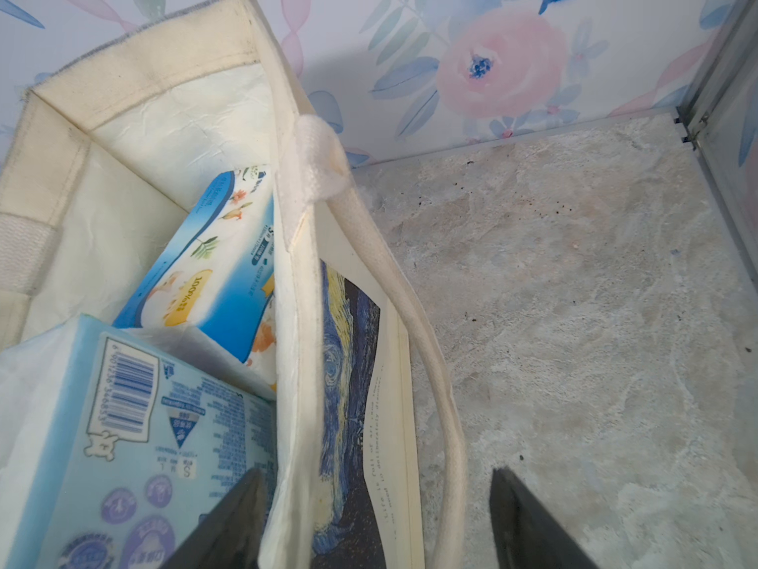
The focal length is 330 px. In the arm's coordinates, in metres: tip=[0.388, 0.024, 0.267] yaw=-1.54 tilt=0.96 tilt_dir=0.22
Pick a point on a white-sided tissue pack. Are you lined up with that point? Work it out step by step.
White-sided tissue pack: at (103, 444)
Where the gripper would land, going straight down: (454, 484)
Error right in the image ≈ -0.107 m
Error up in the image ≈ 0.011 m
Image right, in the arm's axes = (cos(yaw), sin(yaw)) = (cos(-1.54), sin(-1.54)) = (0.031, -1.000)
Image up, in the arm's axes = (-sin(yaw), cos(yaw)) = (1.000, 0.031)
Move = error right · image right + error up · image up = -0.107 · (0.031, -1.000) + 0.011 · (1.000, 0.031) = (0.008, 0.107) m
Goal = tip + move = (0.388, 0.024) + (0.008, 0.107) = (0.396, 0.131) m
Length of the move = √(0.008² + 0.107²) = 0.107 m
Lined up (within 0.02 m)? 0.107 ≥ 0.02, so no
